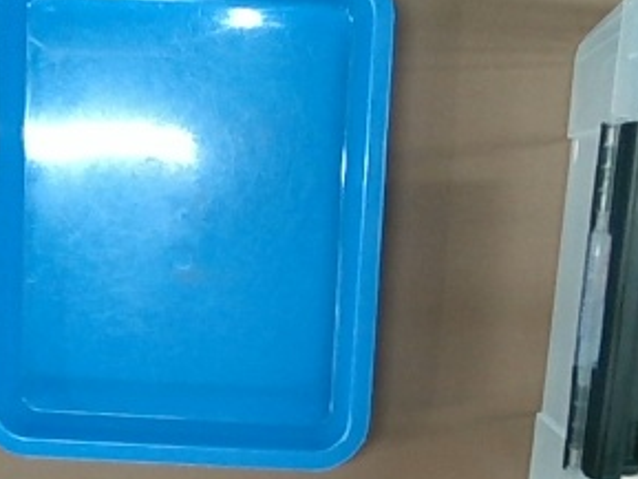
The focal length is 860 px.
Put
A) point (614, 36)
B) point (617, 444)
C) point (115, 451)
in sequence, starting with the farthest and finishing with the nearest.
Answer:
point (115, 451)
point (614, 36)
point (617, 444)

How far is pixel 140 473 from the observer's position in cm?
59.2

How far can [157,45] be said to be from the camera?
1.902ft

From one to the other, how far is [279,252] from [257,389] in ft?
0.32

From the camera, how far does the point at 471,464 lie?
1.968 ft

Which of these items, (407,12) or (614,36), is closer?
(614,36)

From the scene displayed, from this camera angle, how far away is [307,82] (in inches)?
23.00

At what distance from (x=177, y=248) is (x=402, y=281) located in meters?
0.16

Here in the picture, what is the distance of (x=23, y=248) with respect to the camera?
580mm

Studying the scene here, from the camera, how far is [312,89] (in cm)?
58.4

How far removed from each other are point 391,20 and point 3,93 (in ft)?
0.83

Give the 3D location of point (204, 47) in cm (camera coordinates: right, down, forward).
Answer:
(-7.7, -12.7, 58.1)

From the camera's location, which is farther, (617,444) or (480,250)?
(480,250)

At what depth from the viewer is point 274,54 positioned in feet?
1.91

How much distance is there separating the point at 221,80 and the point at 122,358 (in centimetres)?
20.1

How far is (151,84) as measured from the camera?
580 mm

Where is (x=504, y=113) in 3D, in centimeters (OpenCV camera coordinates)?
(12.5, -8.4, 59.1)

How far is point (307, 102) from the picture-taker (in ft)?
1.92

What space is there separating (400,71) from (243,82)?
105mm

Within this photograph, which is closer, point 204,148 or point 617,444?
point 617,444

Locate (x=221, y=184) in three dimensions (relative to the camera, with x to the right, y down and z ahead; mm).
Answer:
(-66, -36, 585)

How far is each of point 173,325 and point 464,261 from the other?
206mm

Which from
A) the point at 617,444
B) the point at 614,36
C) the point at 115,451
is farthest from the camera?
the point at 115,451
